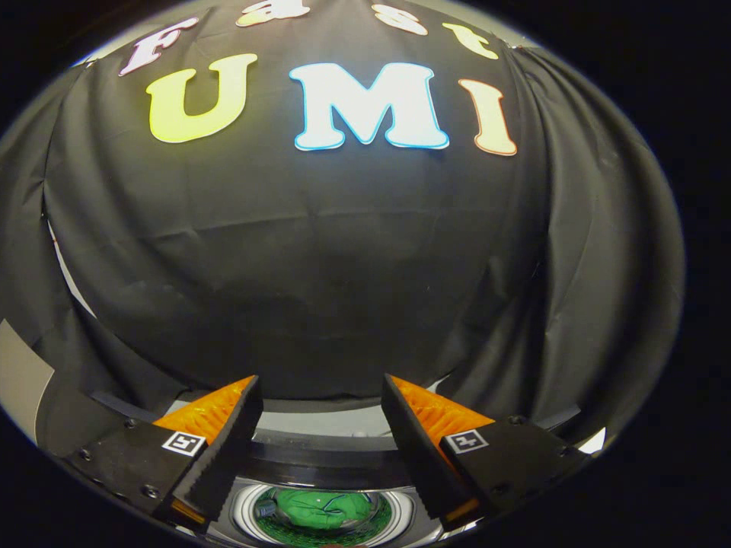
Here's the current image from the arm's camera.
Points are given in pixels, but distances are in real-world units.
What's the straight distance from pixel (x=313, y=107) over to pixel (x=275, y=228)?
14.2 in
What's the straight distance from pixel (x=509, y=164) over to pixel (x=225, y=300)?
38.3 in
What's the straight distance from pixel (x=202, y=240) over to pixel (x=444, y=236)?
25.4 in
Is pixel (x=313, y=107) less than 40 in from the camera? Yes or no?
yes
Hey, which is nearer the camera, pixel (x=202, y=240) or pixel (x=444, y=236)?
pixel (x=202, y=240)
